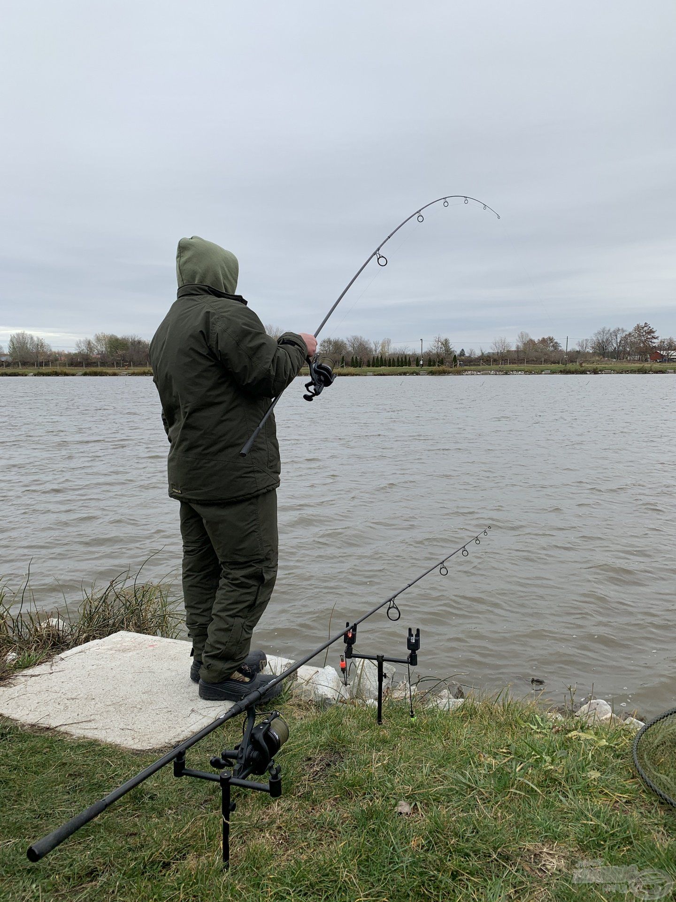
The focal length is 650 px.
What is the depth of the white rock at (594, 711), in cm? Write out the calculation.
Opposite edges: (575, 714), (612, 709)
True span: about 22.2 cm
Span in the image = sqrt((612 - 575)^2 + (714 - 709)^2) = 37 px
Depth = focal length * true span / span in the image = 650 * 22.2 / 37 = 390.0 cm
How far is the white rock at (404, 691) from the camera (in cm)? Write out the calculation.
Opposite edges: (389, 691), (417, 691)
True span: about 16.7 cm
Span in the image = 417 - 389 = 28 px
Depth = focal length * true span / span in the image = 650 * 16.7 / 28 = 387.7 cm
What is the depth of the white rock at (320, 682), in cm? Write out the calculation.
Opposite edges: (291, 689), (346, 689)
True span: about 31.1 cm
Span in the image = 346 - 291 = 55 px
Depth = focal length * true span / span in the image = 650 * 31.1 / 55 = 367.5 cm
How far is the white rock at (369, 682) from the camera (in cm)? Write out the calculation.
Opposite edges: (352, 679), (392, 679)
True span: about 25.4 cm
Span in the image = 392 - 352 = 40 px
Depth = focal length * true span / span in the image = 650 * 25.4 / 40 = 412.8 cm
